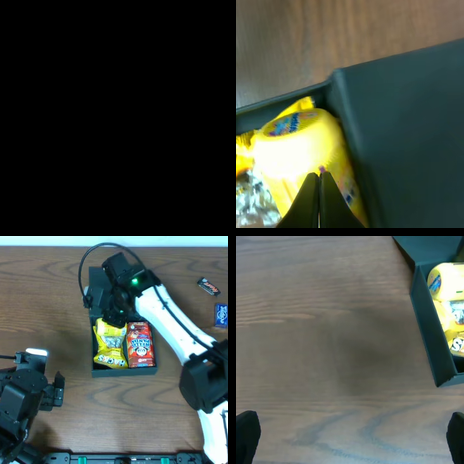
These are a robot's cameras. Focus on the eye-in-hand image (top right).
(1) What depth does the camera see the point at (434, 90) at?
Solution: Looking through the camera, the point at (434, 90) is about 6.2 in away.
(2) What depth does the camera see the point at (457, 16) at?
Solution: Looking through the camera, the point at (457, 16) is about 8.3 in away.
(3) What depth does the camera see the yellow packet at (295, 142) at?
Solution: Looking through the camera, the yellow packet at (295, 142) is about 4.4 in away.
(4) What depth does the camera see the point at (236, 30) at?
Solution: Looking through the camera, the point at (236, 30) is about 6.8 in away.
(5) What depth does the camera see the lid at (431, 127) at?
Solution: Looking through the camera, the lid at (431, 127) is about 6.1 in away.
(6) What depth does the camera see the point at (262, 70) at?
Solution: Looking through the camera, the point at (262, 70) is about 7.1 in away.
